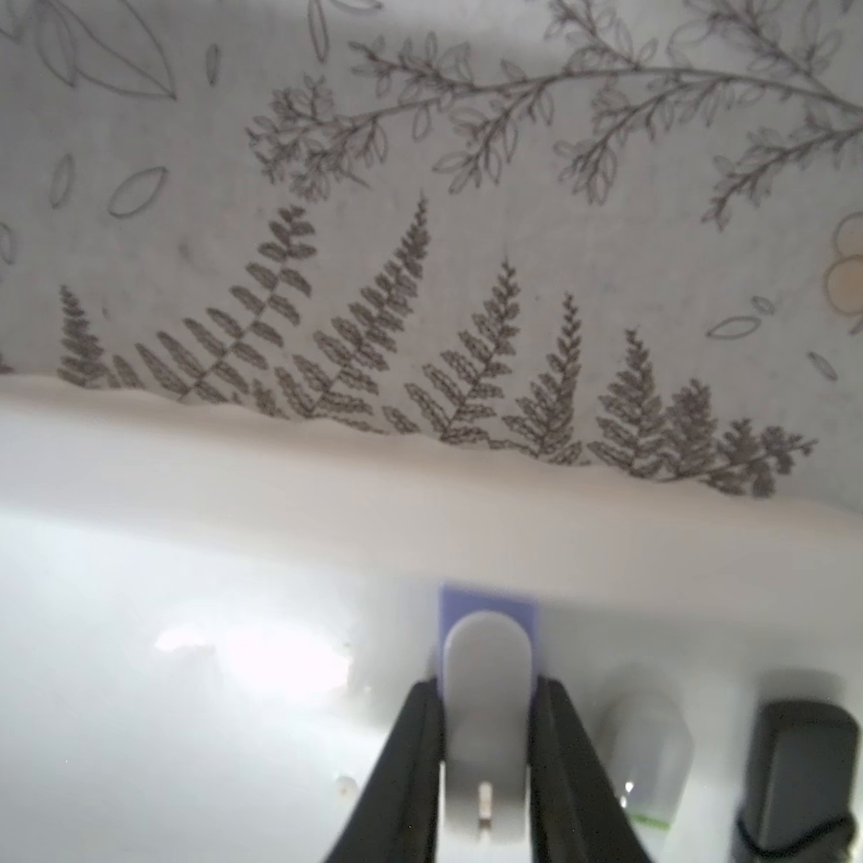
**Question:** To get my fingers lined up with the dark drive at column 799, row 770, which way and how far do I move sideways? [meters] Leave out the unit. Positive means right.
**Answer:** 0.059

